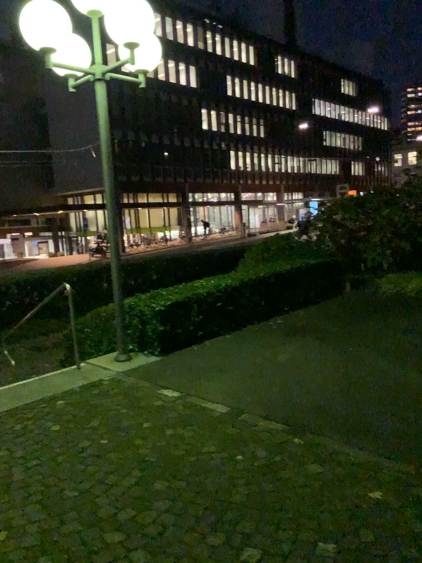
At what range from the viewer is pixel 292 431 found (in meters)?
3.37

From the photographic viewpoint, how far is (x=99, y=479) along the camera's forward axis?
288 cm

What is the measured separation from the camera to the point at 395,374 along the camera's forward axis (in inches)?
175

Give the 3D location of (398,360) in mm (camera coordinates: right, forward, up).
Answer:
(1941, 4848, -882)

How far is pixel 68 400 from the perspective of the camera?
4.29 m

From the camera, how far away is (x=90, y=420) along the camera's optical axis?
3.81 metres

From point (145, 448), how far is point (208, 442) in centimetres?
44

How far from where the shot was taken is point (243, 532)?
2.29 meters

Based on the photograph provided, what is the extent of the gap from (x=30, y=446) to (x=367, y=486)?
7.63 feet

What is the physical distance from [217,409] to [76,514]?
5.12 ft

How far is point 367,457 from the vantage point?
2.92 metres

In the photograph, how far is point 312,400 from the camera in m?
3.93

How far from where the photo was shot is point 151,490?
2.71m

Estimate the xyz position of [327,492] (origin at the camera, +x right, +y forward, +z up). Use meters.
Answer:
(0.64, 2.56, -1.19)

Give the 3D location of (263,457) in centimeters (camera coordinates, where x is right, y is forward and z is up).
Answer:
(35, 301, -117)
